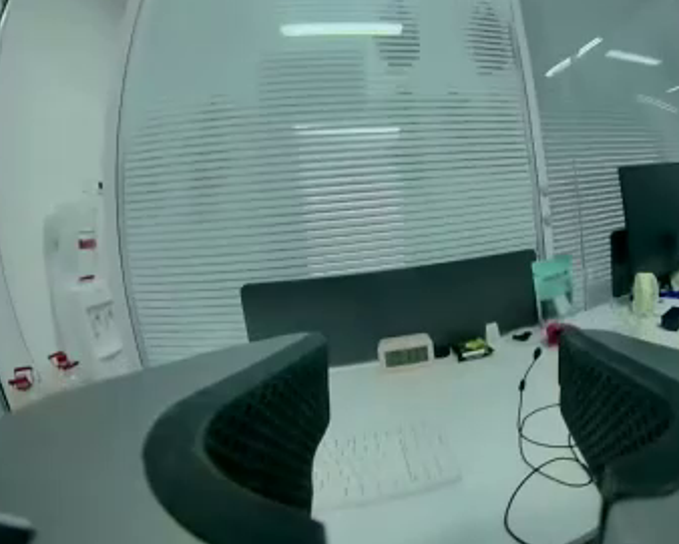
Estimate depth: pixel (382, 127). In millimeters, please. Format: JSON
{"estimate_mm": 788}
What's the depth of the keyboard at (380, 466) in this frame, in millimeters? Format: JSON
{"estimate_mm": 513}
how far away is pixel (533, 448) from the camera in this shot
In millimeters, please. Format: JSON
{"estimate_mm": 438}
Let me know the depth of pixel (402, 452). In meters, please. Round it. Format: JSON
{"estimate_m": 0.53}
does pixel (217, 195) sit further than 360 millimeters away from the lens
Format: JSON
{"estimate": true}
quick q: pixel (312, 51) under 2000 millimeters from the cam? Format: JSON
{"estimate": true}
